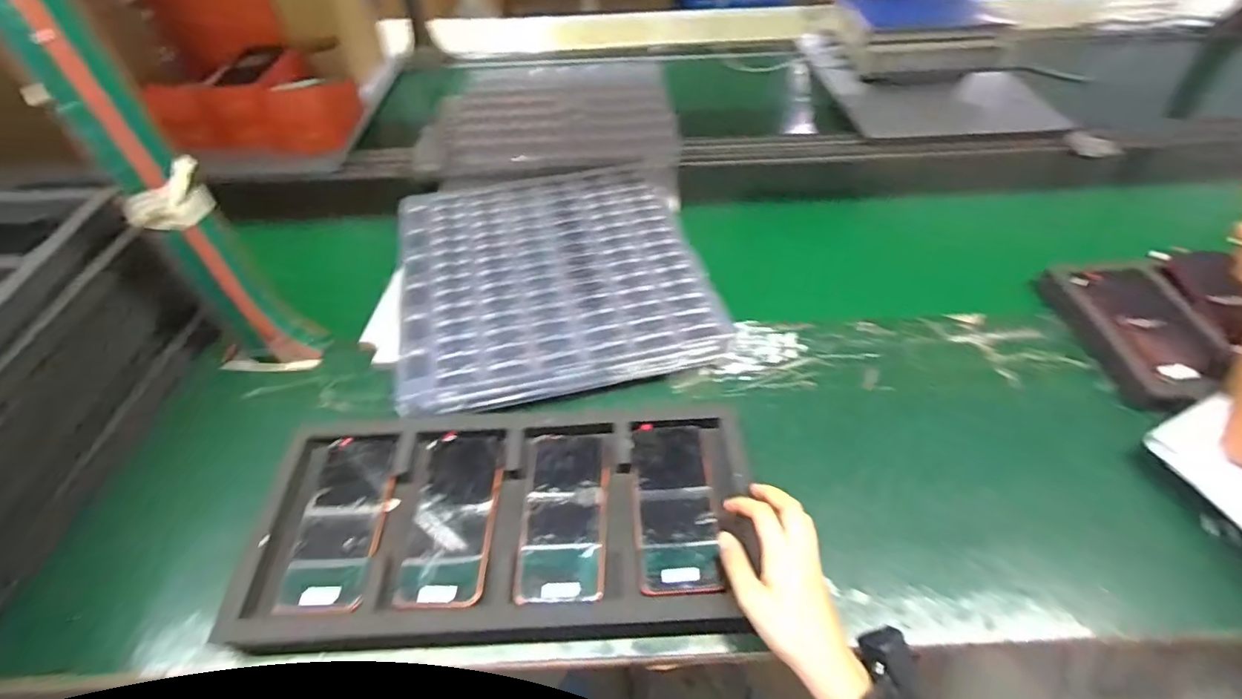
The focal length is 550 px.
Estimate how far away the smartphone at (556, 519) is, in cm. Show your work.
Edges: (566, 433), (558, 603)
Real span parallel to the image plane ≈ 16.7 cm
Span in the image = √((566 − 558)² + (603 − 433)²) = 170 px
Distance = focal length × real span ÷ span in the image = 550 × 16.7 ÷ 170 = 54.0 cm
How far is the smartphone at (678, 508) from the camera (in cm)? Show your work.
Edges: (671, 426), (683, 594)
Real span parallel to the image plane ≈ 16.7 cm
Span in the image = √((683 − 671)² + (594 − 426)²) = 168 px
Distance = focal length × real span ÷ span in the image = 550 × 16.7 ÷ 168 = 54.7 cm
